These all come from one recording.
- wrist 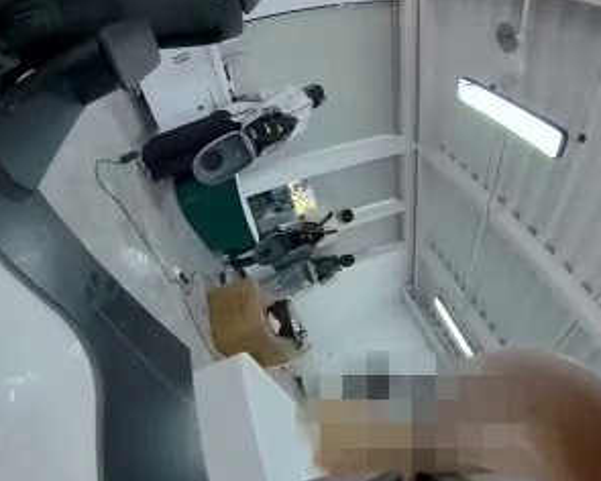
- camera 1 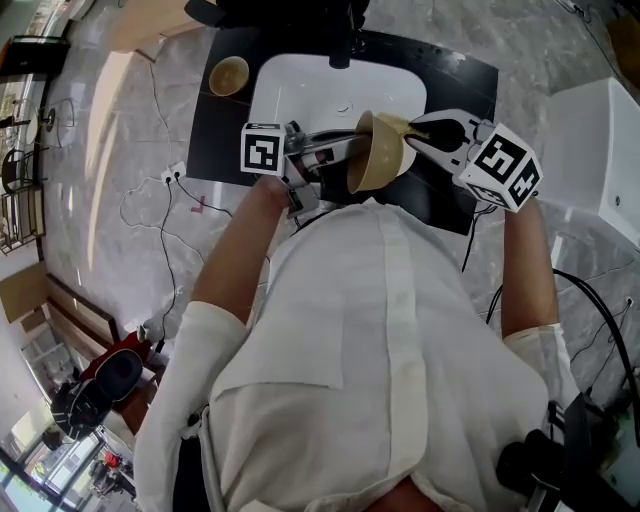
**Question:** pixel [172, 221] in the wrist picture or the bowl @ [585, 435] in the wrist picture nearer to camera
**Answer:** the bowl @ [585, 435] in the wrist picture

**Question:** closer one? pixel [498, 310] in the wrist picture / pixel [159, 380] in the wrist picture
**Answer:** pixel [159, 380] in the wrist picture

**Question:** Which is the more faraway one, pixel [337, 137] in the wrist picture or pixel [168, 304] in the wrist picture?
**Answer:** pixel [337, 137] in the wrist picture

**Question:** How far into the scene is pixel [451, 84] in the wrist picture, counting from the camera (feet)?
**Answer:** 9.5 feet

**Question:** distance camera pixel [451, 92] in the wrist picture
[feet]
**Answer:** 9.6 feet

